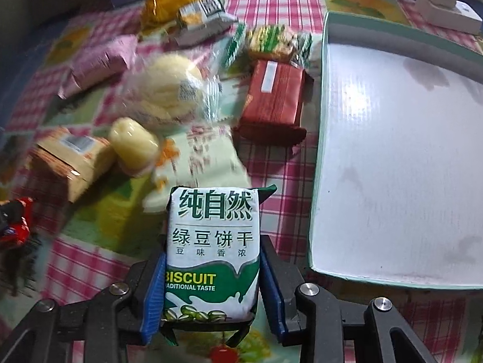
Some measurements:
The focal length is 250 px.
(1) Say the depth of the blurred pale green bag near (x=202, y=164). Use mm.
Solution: 146 mm
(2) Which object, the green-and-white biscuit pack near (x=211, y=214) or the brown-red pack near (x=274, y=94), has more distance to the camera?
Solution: the brown-red pack
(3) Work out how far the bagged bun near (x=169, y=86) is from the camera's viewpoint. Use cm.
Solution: 19.7 cm
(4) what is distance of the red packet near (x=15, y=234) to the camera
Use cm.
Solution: 16.2 cm
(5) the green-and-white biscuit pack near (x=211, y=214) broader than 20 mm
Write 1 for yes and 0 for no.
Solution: 1
